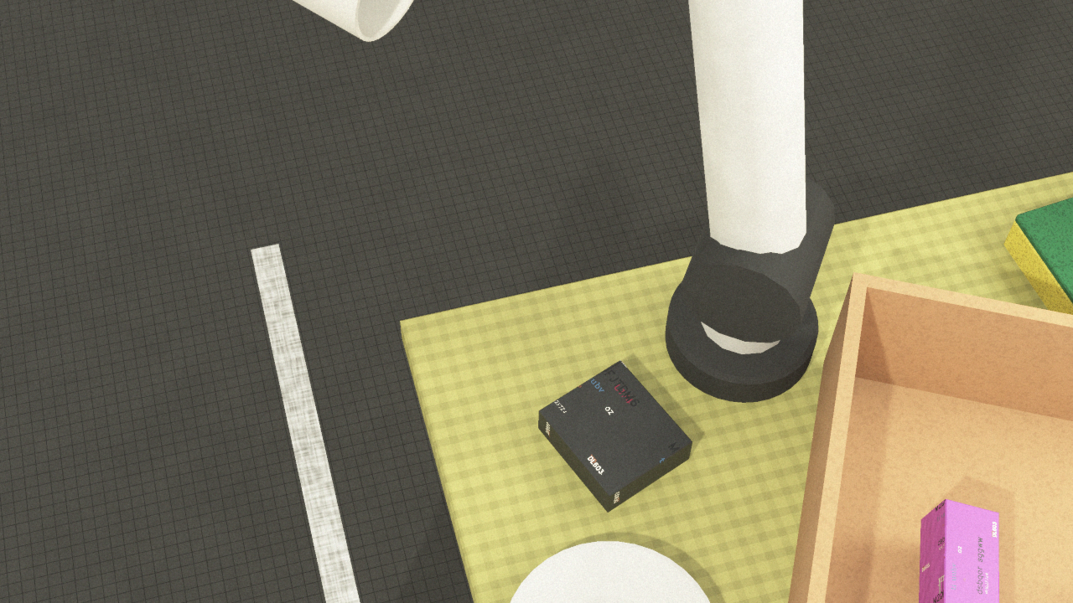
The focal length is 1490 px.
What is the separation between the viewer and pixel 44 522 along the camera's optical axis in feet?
6.385

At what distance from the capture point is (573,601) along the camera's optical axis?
1038mm

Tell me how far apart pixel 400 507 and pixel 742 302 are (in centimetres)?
101.5

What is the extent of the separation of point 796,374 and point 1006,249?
232mm

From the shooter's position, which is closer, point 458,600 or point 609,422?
point 609,422

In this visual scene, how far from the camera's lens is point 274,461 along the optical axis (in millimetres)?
2002

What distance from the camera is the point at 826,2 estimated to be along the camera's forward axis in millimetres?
2501

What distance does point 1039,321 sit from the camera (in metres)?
1.038

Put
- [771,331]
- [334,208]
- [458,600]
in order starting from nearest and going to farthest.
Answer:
[771,331] < [458,600] < [334,208]

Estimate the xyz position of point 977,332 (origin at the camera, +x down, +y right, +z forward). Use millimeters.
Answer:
(22, 315, 1066)

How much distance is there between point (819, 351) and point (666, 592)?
9.65 inches

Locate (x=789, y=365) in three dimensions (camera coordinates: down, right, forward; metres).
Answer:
(0.048, 0.189, 1.114)

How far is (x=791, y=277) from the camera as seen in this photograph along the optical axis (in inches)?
40.09

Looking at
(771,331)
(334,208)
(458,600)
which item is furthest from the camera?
(334,208)

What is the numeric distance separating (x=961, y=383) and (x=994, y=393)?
26 millimetres

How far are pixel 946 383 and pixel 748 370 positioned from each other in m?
0.153

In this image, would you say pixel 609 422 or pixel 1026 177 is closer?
pixel 609 422

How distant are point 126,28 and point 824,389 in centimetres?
168.2

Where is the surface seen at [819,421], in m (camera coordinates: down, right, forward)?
(0.088, 0.206, 1.089)

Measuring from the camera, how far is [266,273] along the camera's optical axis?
1.056 m

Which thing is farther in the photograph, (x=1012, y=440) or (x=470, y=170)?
(x=470, y=170)

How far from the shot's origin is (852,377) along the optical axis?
1010 mm

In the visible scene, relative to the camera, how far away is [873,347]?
111.0cm
